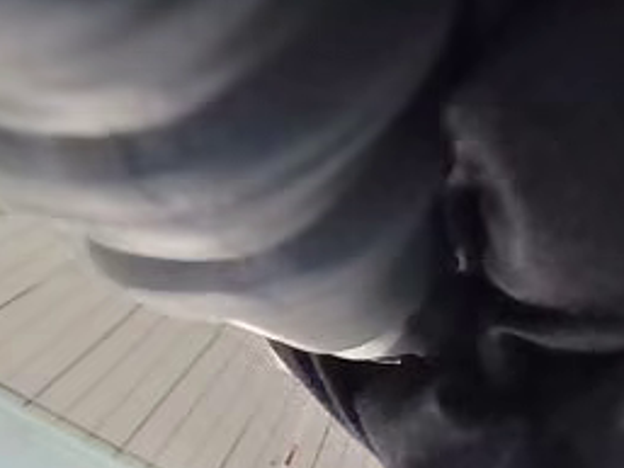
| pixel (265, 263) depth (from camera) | 2.7 in |
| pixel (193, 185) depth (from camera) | 2.4 in |
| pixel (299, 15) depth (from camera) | 2.2 in |
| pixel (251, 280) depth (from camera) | 2.7 in |
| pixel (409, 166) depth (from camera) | 2.6 in |
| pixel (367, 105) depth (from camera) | 2.4 in |
